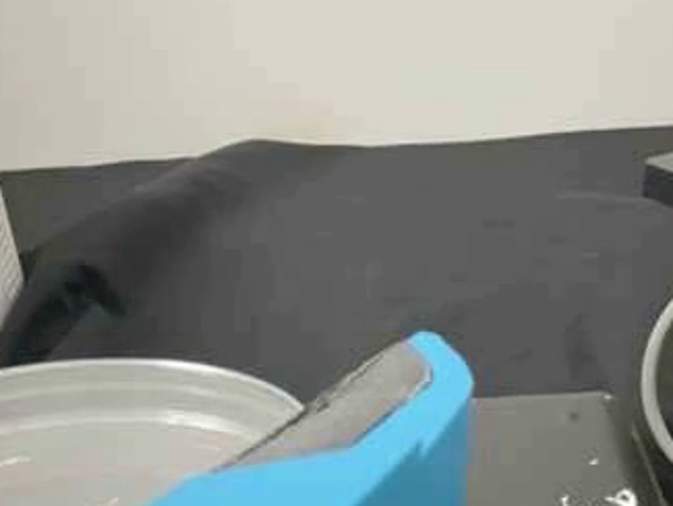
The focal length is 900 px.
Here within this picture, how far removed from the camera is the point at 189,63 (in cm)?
108.9

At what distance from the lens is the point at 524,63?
100.2 cm

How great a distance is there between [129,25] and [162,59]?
0.052 meters

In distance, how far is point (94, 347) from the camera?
631 millimetres

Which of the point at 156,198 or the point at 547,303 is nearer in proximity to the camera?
the point at 547,303

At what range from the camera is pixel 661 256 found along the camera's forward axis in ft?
2.177

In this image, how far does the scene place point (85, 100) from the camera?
3.744 feet

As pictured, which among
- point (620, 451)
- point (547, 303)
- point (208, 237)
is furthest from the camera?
point (208, 237)

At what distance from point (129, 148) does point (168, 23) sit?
0.170 m

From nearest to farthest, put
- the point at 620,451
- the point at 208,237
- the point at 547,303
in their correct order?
the point at 620,451 → the point at 547,303 → the point at 208,237

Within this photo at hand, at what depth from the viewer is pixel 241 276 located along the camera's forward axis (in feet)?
2.368

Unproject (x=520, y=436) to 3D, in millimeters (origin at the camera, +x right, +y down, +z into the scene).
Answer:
(50, 49, 239)

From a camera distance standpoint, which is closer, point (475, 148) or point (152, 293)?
point (152, 293)

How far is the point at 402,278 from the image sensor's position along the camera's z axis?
0.683 metres

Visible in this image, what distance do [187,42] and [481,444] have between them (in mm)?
917

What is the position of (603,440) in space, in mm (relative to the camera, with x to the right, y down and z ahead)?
(71, 50, 234)

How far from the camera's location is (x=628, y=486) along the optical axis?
0.216 m

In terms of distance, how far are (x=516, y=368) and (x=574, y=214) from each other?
266mm

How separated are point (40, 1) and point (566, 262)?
736 millimetres

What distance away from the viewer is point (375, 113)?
106.3cm

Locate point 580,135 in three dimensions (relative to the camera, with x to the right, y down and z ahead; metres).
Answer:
(0.273, -0.131, 0.991)

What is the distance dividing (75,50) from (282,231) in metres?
0.463
